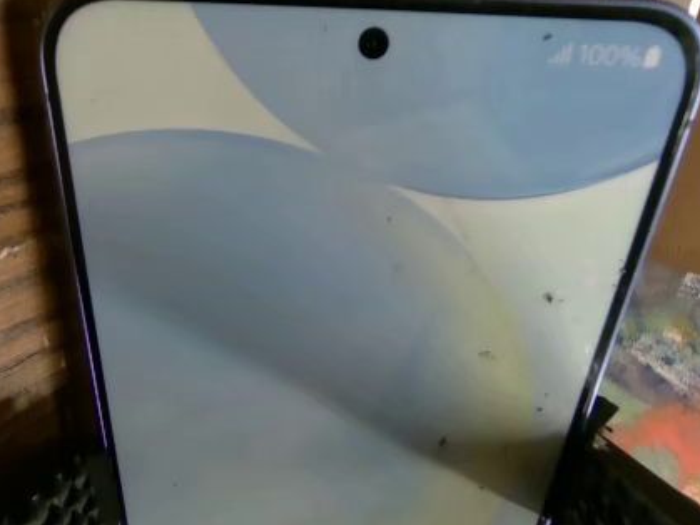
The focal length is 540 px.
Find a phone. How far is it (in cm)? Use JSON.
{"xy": [368, 159], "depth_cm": 7.0}
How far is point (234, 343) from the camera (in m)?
0.08
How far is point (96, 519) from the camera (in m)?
0.10
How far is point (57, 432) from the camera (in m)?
0.09
